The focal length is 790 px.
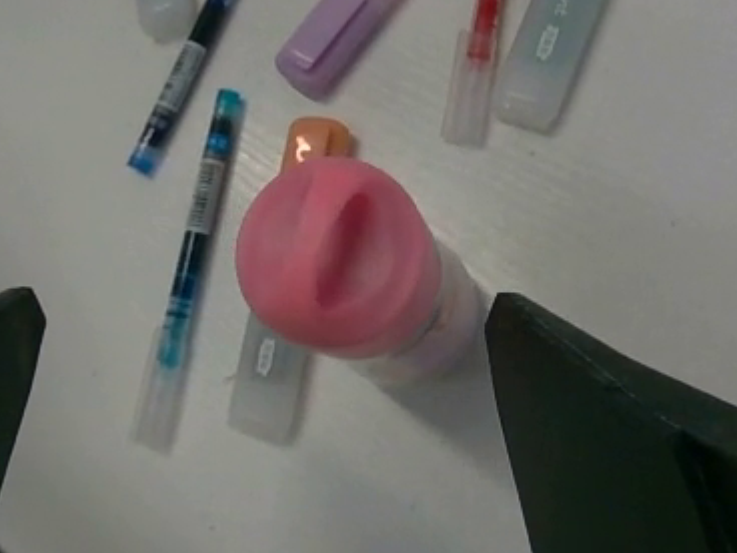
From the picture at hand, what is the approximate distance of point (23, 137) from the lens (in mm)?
329

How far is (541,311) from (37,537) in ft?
0.797

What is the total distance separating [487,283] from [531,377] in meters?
0.151

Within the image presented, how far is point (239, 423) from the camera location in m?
0.284

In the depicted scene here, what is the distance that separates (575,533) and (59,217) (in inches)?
10.52

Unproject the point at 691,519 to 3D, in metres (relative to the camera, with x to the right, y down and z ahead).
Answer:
(0.030, 0.023, 0.079)

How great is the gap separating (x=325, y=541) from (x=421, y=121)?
0.153m

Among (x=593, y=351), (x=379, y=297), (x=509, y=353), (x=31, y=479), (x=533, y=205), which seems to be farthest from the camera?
(x=31, y=479)

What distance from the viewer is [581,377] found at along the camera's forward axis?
0.106 metres

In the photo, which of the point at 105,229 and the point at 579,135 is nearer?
the point at 579,135

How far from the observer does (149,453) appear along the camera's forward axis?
29.2 cm

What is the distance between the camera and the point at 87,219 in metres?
0.315

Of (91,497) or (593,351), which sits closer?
(593,351)

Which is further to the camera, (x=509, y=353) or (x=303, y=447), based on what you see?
(x=303, y=447)

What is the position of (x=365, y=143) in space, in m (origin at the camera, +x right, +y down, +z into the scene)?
(-0.002, -0.050, 0.295)

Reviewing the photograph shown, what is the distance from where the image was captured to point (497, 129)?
0.286 metres

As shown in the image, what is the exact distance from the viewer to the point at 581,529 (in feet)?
0.354

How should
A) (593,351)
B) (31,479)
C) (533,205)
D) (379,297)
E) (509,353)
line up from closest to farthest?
(593,351)
(509,353)
(379,297)
(533,205)
(31,479)

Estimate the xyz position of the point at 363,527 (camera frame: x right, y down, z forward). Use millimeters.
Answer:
(-2, 84, 272)

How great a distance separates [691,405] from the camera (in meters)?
0.096

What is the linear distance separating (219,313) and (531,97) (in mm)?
139

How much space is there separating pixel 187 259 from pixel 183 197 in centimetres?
2.8

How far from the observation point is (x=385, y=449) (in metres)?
0.275
